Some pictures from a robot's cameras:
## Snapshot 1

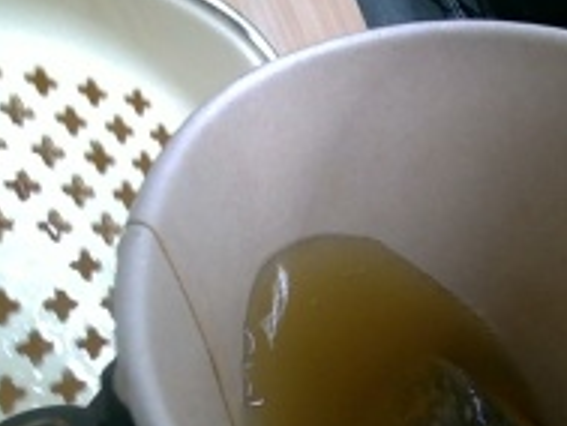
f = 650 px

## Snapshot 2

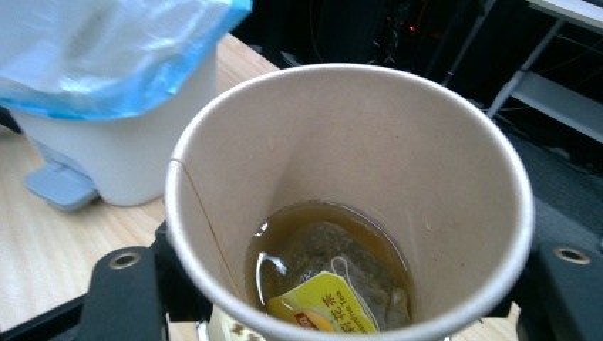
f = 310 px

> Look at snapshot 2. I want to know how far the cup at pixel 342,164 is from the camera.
Roughly 13.2cm
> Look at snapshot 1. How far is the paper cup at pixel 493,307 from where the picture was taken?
Roughly 13.1cm
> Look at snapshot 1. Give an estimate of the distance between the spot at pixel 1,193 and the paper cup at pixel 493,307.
Roughly 11.1cm
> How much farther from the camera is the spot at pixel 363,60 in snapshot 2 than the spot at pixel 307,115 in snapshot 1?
164.8cm
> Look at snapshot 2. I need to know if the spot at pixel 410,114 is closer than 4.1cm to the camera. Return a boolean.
False
